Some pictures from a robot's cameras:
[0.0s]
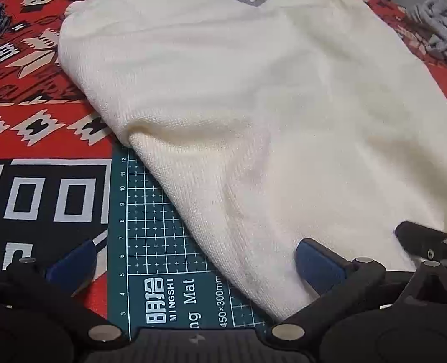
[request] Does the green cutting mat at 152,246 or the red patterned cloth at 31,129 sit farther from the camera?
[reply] red patterned cloth
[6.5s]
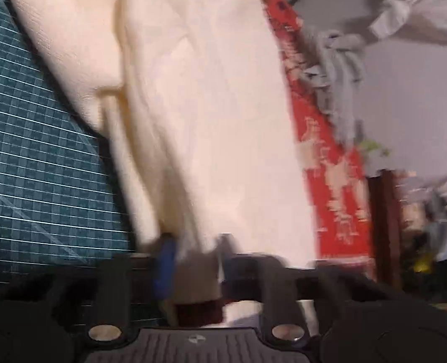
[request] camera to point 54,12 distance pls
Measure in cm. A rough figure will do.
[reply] 13
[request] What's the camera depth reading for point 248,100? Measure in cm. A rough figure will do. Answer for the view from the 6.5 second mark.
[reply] 27
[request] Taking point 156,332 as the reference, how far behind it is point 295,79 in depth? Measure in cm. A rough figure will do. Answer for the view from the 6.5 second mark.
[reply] 33
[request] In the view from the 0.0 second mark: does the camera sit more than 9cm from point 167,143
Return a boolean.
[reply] True
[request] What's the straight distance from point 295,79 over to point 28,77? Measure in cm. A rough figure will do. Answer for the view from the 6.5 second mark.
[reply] 34
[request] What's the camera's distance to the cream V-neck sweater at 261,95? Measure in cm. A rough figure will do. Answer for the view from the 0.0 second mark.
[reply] 22
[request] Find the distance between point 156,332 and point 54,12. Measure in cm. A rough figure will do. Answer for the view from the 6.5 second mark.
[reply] 16
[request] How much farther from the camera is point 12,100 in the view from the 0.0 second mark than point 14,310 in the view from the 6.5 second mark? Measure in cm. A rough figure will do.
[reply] 14
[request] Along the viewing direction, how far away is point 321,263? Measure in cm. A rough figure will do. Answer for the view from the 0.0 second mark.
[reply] 12
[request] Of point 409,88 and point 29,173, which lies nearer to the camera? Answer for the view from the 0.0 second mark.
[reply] point 29,173
